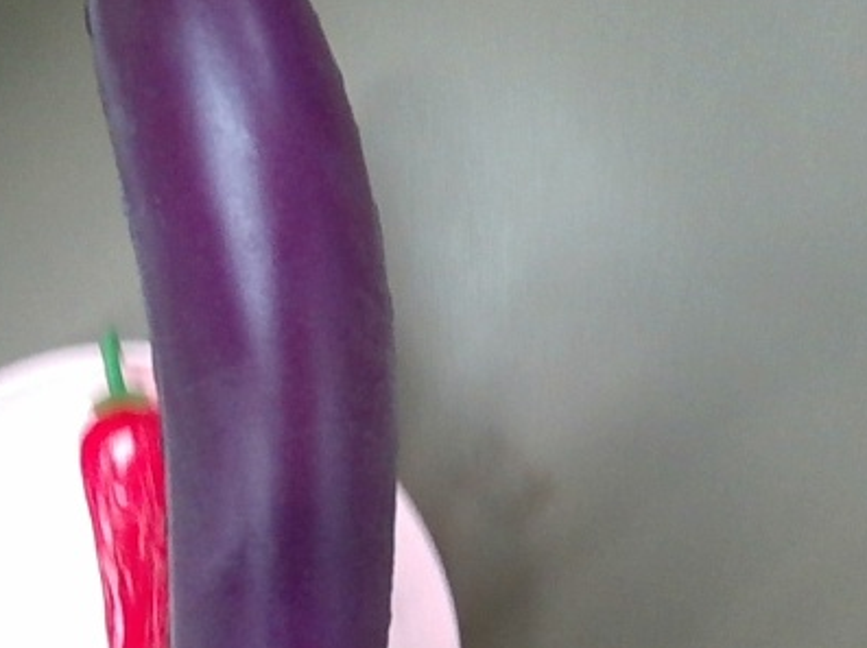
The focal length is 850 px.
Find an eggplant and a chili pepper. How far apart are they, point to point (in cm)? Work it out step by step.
Eggplant: at (234, 129), depth ≈ 12.0 cm
Chili pepper: at (123, 446), depth ≈ 24.3 cm
Gap across the image ≈ 6.4 cm
Depth gap = 24.3 - 12.0 = 12.3 cm
Straight-line distance = √(gap across the image² + depth gap²) = √(6.4² + 12.3²) = 13.9 cm
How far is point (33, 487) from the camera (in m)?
0.274
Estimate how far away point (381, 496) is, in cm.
14.2
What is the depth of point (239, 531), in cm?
13.5
